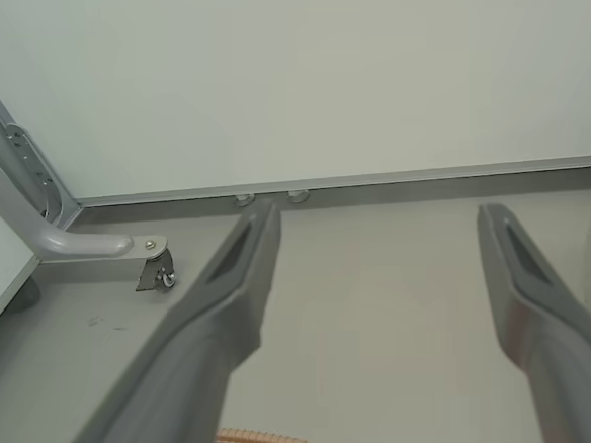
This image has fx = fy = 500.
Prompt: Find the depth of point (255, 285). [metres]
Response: Looks like 0.093 m.

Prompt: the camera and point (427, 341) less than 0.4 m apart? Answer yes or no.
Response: no

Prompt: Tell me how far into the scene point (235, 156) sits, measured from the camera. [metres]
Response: Depth: 0.794 m.

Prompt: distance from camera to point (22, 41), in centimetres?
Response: About 72.5 cm.

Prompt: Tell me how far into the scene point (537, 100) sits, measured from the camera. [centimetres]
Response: I'd say 62.1 cm.

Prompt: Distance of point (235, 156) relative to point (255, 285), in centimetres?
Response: I get 71.5 cm.

